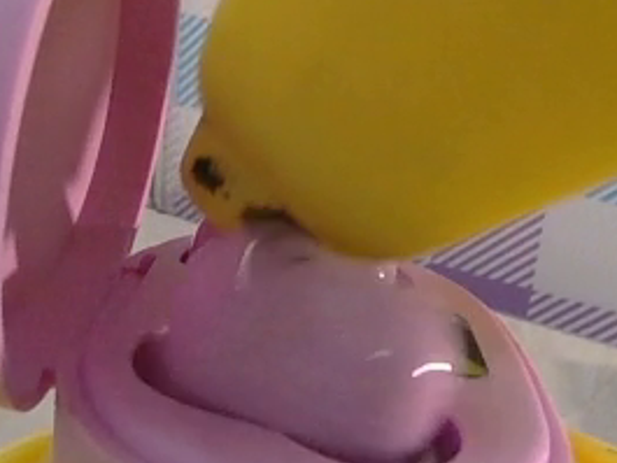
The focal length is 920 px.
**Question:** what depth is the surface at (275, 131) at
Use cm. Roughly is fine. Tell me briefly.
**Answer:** The surface at (275, 131) is at a depth of 4 cm.

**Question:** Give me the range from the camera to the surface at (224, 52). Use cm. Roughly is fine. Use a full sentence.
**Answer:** The distance between the camera and the surface at (224, 52) comes out to 4 cm.

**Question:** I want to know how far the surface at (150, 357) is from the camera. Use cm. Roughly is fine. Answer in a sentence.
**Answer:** Relative to the camera, the surface at (150, 357) sits at a depth of 7 cm.

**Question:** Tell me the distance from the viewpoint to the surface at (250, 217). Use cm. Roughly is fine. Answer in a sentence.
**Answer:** The camera is separated from the surface at (250, 217) by 7 cm.

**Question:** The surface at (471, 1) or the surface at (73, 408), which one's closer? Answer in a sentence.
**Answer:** Comparing the surface at (73, 408) and the surface at (471, 1), the smaller distance from the camera belongs to the surface at (471, 1).

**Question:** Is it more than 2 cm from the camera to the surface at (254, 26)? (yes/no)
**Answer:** yes

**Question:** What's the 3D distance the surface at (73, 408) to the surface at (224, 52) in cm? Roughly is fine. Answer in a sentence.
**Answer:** The surface at (224, 52) lies at a distance from the surface at (73, 408) of about 3 cm.

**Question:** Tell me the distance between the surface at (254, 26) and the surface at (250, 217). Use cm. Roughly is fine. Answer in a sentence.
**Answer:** The distance from the surface at (254, 26) to the surface at (250, 217) is 3 cm.

